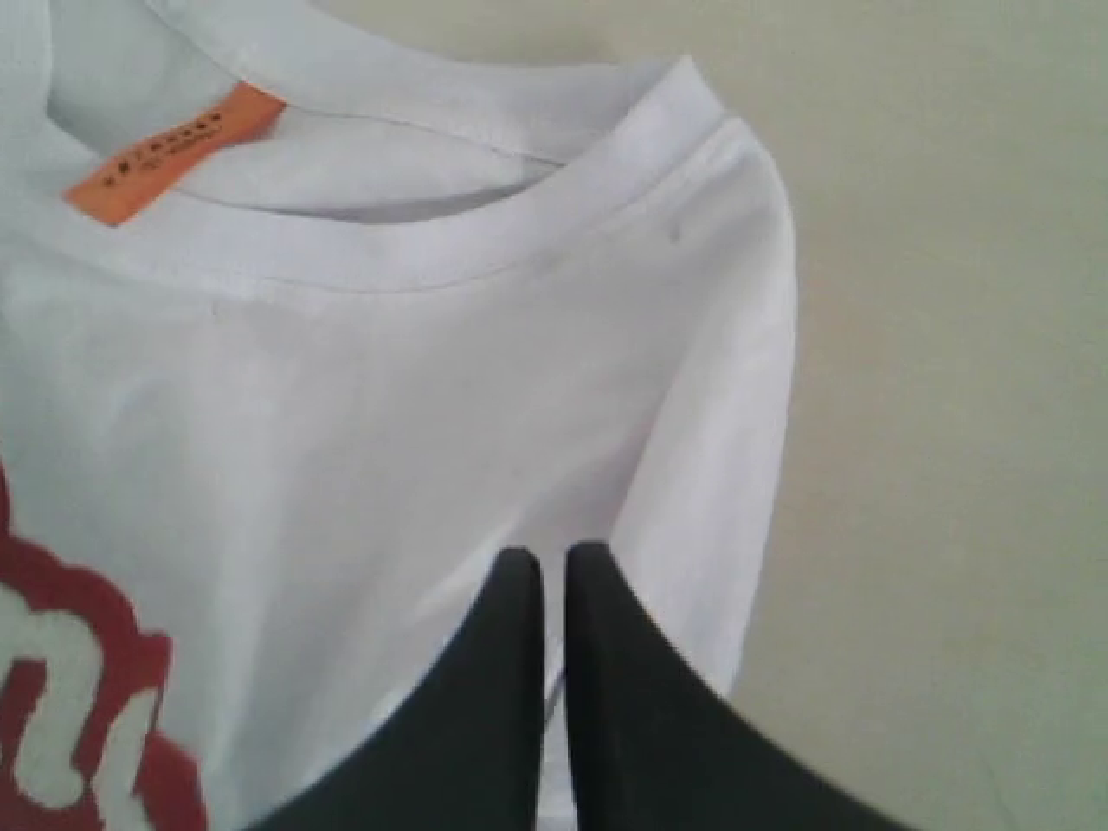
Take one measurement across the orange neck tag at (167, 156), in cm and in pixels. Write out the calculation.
True span: about 5.5 cm
Edges: (83, 211), (265, 93)
Span in the image = sqrt((265 - 83)^2 + (211 - 93)^2) = 217 px
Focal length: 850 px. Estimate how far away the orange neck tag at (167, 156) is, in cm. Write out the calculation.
Depth = focal length * true span / span in the image = 850 * 5.5 / 217 = 21.5 cm
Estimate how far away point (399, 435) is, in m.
0.21
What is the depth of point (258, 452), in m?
0.21
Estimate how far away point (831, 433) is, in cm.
19.8
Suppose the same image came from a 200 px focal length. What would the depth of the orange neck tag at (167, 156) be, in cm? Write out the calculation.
Depth = focal length * true span / span in the image = 200 * 5.5 / 217 = 5.1 cm
